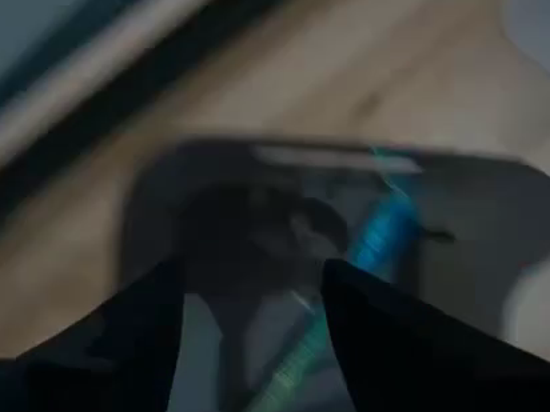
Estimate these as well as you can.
How far into the scene is the point at (79, 110), counting from the camera? Reply in plain English.
=> It's about 18.3 cm away.
Where along the depth axis is the point at (389, 148), counting from the camera? Reply in plain English.
=> Close to 21.6 cm.
camera to the point at (293, 108) distance pls
Reply in plain English.
=> Roughly 21.0 cm from the viewpoint.
What's the distance from my viewpoint to the point at (40, 218)? Reply in plain English.
=> It's about 19.5 cm away.
